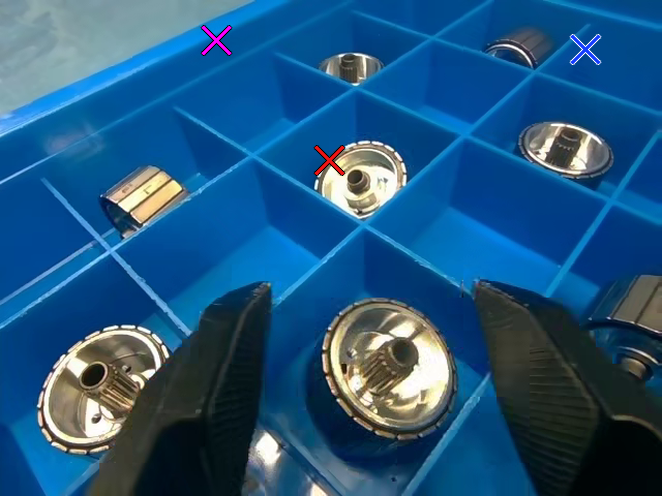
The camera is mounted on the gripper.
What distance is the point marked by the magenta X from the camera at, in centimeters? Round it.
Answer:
Roughly 17 cm from the viewpoint.
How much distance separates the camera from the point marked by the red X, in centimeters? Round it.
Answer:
That's 15 cm.
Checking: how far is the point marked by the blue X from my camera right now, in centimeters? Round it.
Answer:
19 cm from the camera.
